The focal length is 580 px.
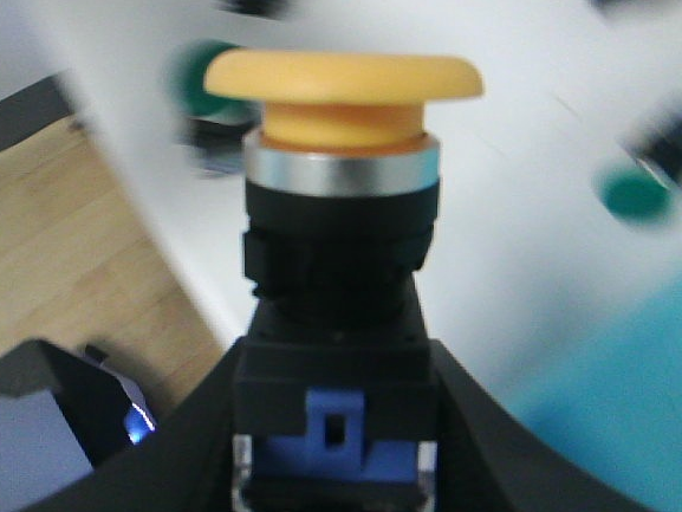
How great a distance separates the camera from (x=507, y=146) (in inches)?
13.11

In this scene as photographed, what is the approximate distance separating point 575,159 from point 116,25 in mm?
281

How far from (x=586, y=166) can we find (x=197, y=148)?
0.214m

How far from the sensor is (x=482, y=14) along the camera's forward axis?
0.362m

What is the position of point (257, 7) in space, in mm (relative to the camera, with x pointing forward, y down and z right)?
(347, -149, -50)

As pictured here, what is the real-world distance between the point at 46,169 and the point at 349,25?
0.992 metres

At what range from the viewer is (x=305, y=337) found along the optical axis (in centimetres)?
9.0

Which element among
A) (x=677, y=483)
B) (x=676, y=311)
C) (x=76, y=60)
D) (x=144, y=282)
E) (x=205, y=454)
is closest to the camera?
(x=205, y=454)

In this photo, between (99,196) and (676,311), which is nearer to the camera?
(676,311)

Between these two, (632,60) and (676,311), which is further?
(632,60)

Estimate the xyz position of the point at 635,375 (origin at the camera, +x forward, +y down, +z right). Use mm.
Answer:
(289, 58, 144)

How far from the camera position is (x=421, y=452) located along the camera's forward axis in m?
0.075

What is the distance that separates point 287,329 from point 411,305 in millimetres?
23

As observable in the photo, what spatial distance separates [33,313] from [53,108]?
40.5 centimetres

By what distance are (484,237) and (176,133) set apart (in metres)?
0.181

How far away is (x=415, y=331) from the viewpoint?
0.094 metres

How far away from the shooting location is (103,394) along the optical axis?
2.907ft

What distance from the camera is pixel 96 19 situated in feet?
1.146

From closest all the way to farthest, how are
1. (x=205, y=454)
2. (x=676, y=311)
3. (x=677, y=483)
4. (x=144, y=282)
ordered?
(x=205, y=454)
(x=677, y=483)
(x=676, y=311)
(x=144, y=282)

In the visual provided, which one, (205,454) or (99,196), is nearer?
(205,454)

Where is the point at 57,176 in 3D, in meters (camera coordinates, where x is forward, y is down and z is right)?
(1.149, -0.156, -0.559)

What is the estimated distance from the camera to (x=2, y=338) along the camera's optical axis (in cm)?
104.9

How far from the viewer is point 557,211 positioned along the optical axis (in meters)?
0.321
